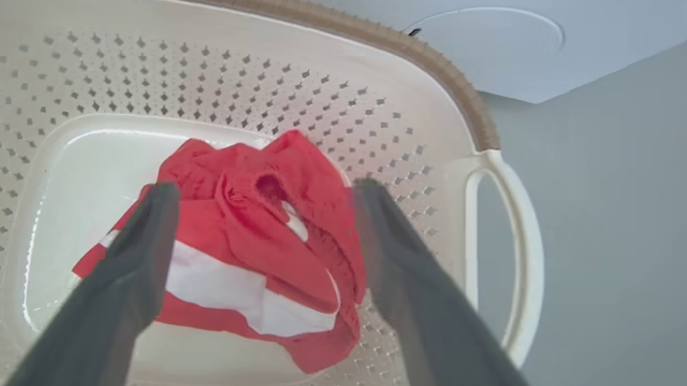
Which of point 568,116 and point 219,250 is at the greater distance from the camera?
Point 568,116.
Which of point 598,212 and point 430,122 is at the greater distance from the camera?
Point 598,212.
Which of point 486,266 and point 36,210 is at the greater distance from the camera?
Point 486,266.
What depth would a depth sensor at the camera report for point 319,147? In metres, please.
Approximately 0.357 metres.
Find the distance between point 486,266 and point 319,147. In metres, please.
Approximately 0.181 metres.
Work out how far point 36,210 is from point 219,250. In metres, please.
Approximately 0.150 metres.
